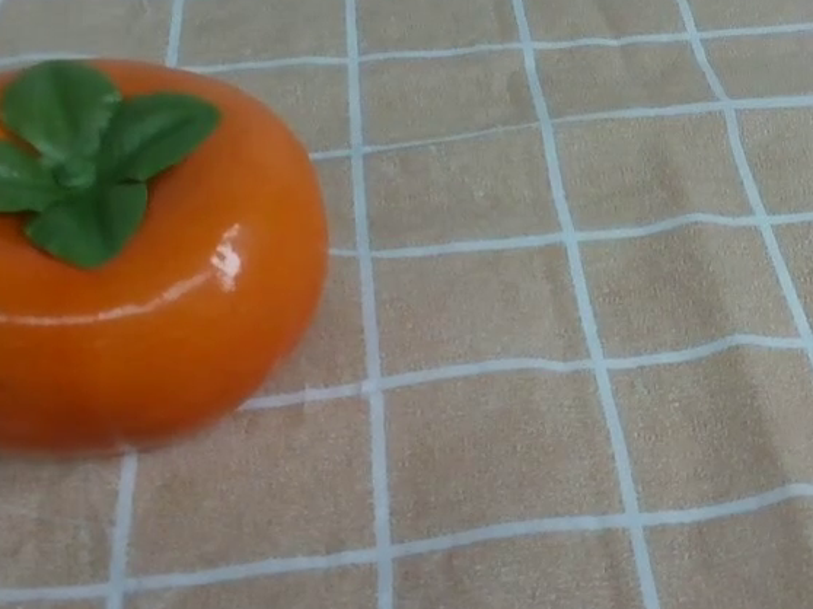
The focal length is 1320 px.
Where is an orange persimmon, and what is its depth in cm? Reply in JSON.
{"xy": [72, 331], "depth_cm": 22.0}
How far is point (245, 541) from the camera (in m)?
0.244
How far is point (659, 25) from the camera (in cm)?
36.9
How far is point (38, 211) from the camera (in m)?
0.229
